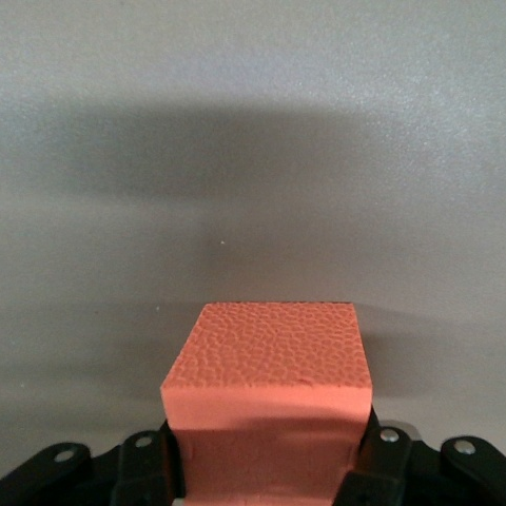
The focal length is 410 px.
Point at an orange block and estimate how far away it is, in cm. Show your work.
Location: (268, 389)
Edge pixels: (163, 404), (370, 404)
Span in pixels = 370 - 163 = 207 px
Physical span ≈ 5.9 cm
Depth = focal length * physical span / span in pixels = 410 * 5.9 / 207 = 11.7 cm
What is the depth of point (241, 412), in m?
0.117
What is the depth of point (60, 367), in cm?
17.6
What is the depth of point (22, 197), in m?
0.155
